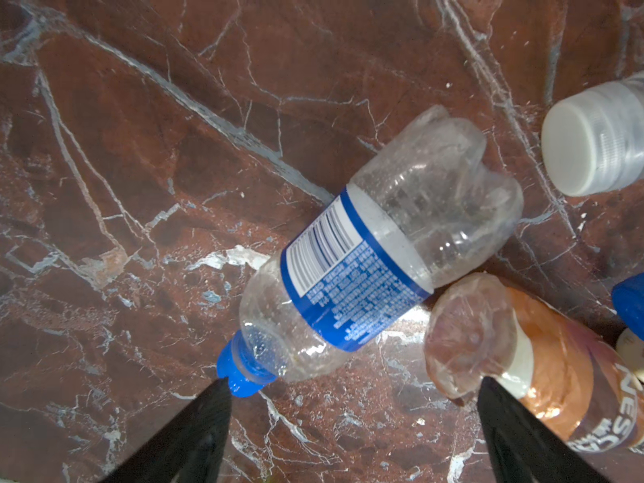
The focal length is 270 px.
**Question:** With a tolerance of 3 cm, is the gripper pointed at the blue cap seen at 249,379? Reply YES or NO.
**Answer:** NO

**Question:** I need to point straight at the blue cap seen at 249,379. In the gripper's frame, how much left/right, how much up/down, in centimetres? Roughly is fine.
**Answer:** Shift 5 cm left and 3 cm down.

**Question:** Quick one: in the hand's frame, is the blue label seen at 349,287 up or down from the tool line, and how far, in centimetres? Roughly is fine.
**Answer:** You'd move 3 cm up.

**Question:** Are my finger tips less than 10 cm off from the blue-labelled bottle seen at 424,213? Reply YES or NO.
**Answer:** YES

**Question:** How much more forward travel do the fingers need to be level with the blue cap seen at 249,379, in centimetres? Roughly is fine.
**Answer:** The blue cap seen at 249,379: 3 cm.

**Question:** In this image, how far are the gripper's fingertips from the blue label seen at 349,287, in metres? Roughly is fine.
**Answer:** I'd put it at 0.04 m.

